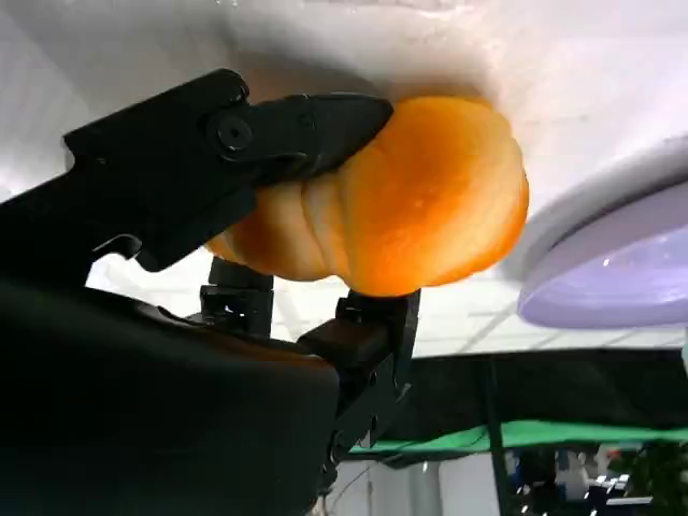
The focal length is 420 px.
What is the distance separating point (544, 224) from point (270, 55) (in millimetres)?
146

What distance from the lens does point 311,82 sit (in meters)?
0.121

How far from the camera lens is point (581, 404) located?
2.380 ft

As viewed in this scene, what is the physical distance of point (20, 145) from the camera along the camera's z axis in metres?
0.140

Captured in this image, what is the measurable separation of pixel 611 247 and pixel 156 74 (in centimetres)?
16.9

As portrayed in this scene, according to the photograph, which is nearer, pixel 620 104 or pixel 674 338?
pixel 620 104

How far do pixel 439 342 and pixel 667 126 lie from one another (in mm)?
299

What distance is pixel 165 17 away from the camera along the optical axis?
0.329 feet

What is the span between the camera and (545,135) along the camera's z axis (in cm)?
14.4

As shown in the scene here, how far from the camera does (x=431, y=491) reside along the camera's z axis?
64.38 inches

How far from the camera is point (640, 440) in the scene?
31.80 inches

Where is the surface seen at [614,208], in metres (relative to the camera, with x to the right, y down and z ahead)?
(0.118, -0.024, 0.183)

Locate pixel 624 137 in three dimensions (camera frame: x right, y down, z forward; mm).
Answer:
(97, -43, 145)

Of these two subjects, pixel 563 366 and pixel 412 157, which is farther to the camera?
pixel 563 366

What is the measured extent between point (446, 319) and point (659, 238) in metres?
0.196

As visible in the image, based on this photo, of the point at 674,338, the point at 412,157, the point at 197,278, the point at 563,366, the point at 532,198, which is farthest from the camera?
the point at 563,366

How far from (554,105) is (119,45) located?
0.126 m

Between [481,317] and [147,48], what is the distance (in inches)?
11.65

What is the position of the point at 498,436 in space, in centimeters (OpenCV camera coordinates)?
(25.5, 29.1, 69.4)

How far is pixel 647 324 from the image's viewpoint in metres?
0.288

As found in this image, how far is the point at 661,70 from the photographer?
12.0cm

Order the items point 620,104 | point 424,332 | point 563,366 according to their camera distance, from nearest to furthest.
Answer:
point 620,104, point 424,332, point 563,366

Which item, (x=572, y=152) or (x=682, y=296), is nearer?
(x=572, y=152)
